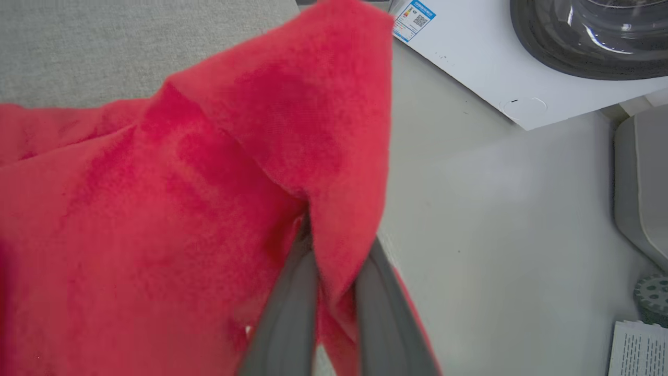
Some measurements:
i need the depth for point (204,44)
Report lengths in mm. 168 millimetres
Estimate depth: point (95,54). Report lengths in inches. 5.5 inches
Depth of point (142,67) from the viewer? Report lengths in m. 0.149 metres
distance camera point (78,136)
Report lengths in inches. 5.1 inches
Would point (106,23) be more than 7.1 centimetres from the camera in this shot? yep
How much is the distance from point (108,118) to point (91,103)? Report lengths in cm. 1.5 centimetres
